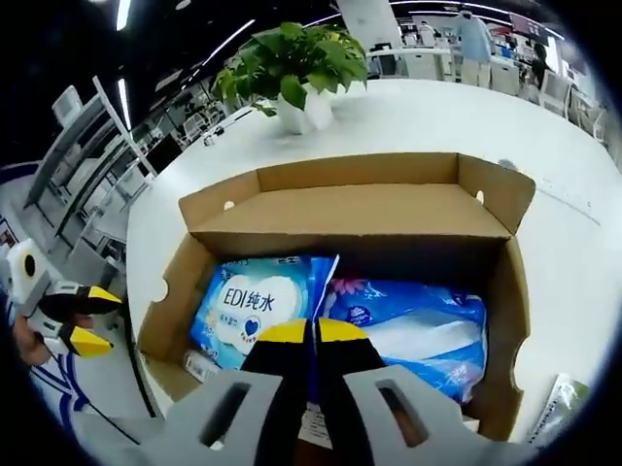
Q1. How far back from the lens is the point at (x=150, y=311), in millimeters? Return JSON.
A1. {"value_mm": 148}

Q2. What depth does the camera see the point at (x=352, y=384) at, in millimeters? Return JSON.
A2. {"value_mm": 50}

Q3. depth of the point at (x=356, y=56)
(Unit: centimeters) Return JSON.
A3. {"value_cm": 32.7}

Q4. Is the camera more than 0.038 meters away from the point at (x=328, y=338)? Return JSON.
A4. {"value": true}

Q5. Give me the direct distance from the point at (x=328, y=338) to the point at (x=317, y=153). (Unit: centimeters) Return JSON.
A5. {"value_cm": 37.6}

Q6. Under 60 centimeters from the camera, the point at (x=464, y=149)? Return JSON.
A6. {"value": true}

